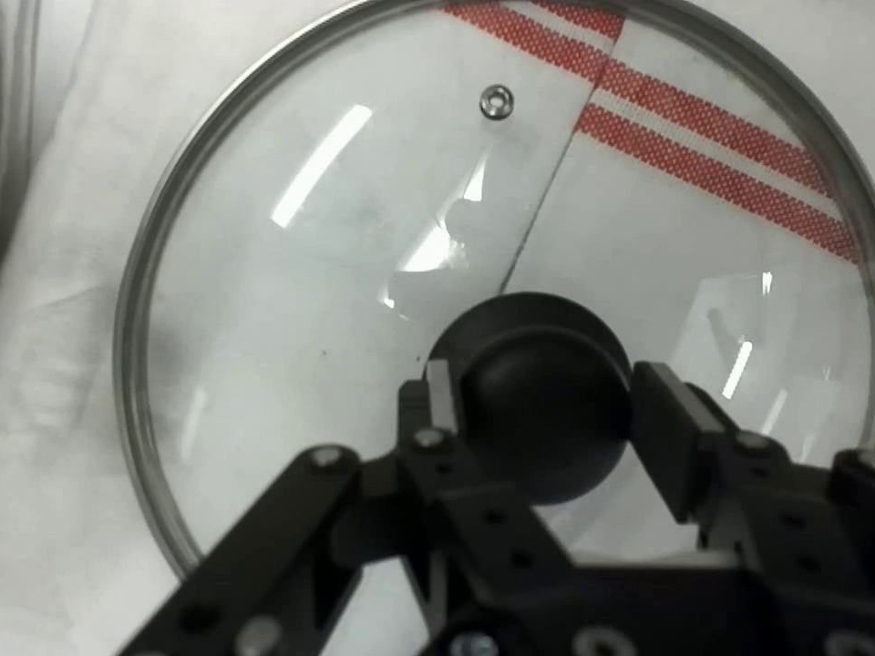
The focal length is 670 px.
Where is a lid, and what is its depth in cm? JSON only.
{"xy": [462, 153], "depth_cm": 20.5}
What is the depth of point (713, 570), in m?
0.10
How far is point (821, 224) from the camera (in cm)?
20.8
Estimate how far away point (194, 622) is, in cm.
8.3
